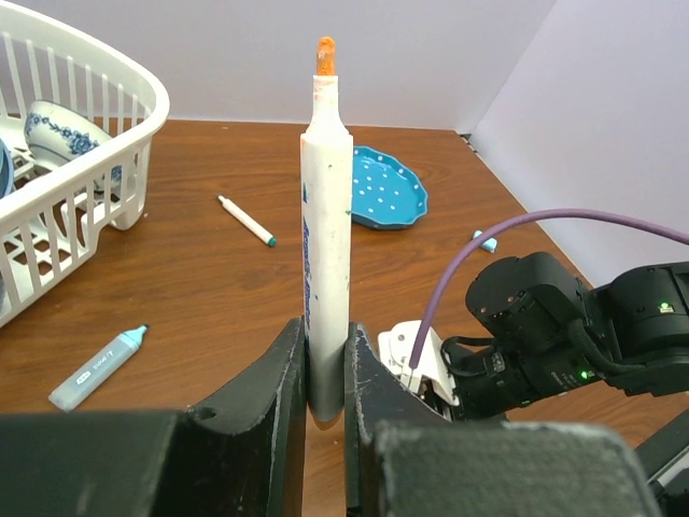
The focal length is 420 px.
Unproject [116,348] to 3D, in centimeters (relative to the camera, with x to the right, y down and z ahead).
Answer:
(-22.3, 8.2, 39.5)

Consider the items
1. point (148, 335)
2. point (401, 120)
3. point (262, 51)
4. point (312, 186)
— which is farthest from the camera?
point (401, 120)

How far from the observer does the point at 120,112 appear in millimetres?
477

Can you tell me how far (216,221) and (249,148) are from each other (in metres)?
0.181

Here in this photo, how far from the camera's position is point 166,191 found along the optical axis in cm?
56.3

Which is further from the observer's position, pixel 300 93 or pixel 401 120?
pixel 401 120

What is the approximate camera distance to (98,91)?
481 millimetres

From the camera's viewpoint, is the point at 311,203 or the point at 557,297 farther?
the point at 557,297

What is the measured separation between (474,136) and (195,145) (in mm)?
683

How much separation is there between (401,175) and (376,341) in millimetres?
356

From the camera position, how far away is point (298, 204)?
636 millimetres

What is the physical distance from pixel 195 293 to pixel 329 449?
22.6 cm

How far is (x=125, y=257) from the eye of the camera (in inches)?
18.75

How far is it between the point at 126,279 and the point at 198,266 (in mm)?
79

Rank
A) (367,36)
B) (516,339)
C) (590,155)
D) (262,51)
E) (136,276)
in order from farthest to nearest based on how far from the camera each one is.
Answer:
1. (590,155)
2. (367,36)
3. (262,51)
4. (136,276)
5. (516,339)

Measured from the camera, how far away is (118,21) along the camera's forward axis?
0.533 meters

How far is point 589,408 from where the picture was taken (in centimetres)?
57.2

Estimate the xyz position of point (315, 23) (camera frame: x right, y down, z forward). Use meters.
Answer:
(-0.055, -0.371, 0.647)

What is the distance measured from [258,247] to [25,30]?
34.0 cm

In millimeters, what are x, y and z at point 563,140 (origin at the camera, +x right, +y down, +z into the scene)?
(430, -246, 843)

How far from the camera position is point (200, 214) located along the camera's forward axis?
21.91 inches

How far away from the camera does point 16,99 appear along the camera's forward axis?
0.501m
